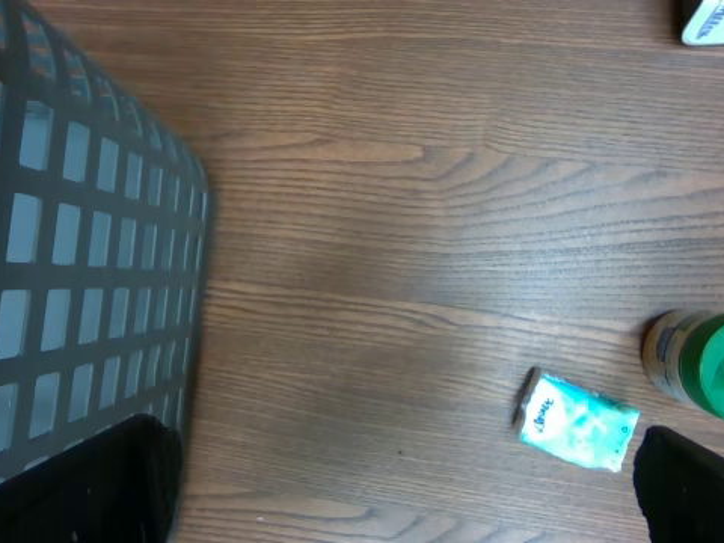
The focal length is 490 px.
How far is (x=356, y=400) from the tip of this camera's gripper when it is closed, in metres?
0.299

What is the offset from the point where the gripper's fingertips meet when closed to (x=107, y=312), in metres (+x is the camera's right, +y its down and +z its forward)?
(-0.135, -0.013, 0.162)

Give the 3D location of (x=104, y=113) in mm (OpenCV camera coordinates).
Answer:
(-119, -74, 238)

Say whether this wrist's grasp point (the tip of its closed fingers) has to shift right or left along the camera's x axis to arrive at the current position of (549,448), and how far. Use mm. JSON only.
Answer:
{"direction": "right", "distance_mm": 126}

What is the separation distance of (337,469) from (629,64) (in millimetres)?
389

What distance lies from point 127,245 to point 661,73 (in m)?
0.389

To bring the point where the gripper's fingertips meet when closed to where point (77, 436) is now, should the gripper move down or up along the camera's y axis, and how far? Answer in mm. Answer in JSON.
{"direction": "down", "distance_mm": 43}

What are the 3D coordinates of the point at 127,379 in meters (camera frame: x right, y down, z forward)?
(-0.130, 0.060, 0.284)

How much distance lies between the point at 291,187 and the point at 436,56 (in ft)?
0.509

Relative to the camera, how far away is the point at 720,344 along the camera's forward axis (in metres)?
0.266

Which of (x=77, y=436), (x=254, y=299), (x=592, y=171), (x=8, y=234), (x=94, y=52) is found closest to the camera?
(x=8, y=234)

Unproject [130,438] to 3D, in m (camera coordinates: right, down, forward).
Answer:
(-0.040, 0.029, 0.088)

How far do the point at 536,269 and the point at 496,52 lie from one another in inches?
6.82

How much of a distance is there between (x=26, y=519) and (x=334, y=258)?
12.97 inches

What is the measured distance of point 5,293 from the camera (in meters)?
0.186

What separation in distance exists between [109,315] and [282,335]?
0.155 metres

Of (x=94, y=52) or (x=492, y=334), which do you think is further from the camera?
(x=94, y=52)

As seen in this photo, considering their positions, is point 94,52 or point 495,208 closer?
point 495,208

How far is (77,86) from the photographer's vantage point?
0.218m

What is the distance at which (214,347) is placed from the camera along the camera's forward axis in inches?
15.98

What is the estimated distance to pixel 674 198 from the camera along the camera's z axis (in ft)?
1.149

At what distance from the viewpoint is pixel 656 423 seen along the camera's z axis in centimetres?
34.7

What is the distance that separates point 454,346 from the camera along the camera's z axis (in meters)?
0.374

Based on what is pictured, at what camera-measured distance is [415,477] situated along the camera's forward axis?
0.376 metres

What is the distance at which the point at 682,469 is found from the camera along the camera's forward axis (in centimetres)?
7.5

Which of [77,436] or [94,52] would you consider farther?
[94,52]

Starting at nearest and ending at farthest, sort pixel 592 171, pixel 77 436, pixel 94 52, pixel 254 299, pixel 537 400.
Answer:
pixel 77 436 < pixel 537 400 < pixel 592 171 < pixel 254 299 < pixel 94 52
